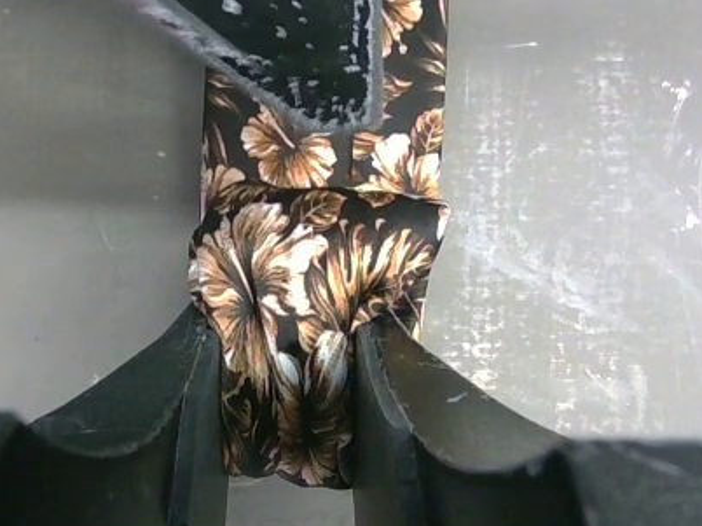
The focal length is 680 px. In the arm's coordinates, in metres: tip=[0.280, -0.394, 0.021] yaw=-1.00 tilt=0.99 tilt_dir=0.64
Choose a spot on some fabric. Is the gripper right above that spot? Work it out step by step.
Fabric: pixel (306, 252)
Where the gripper would land: (291, 298)
Offset right in the picture ≈ 0.007 m
Offset up in the picture ≈ 0.007 m
Picture right, in the arm's axes = (cos(yaw), sin(yaw)) = (cos(-1.00), sin(-1.00)) = (0.540, -0.841)
Picture up, in the arm's axes = (-sin(yaw), cos(yaw)) = (0.841, 0.540)
Move = offset right × picture right + offset up × picture up = 0.007 × (0.540, -0.841) + 0.007 × (0.841, 0.540) = (0.010, -0.002) m
Target = tip + move = (0.280, -0.394) + (0.010, -0.002) = (0.290, -0.396) m
Length of the move = √(0.010² + (-0.002)²) = 0.010 m
Lined up (within 0.02 m)? 0.010 < 0.02, so yes
